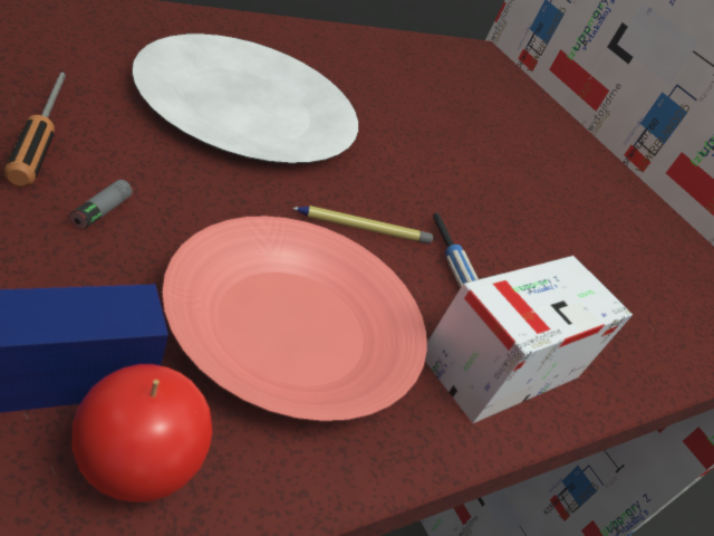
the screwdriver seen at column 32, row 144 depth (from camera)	47.8 centimeters.
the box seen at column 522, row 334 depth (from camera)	42.3 centimeters.
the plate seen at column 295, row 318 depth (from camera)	46.5 centimeters.
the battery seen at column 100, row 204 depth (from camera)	46.8 centimeters.
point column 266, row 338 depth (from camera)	44.3 centimeters.
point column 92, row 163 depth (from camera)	51.7 centimeters.
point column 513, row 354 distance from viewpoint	41.8 centimeters.
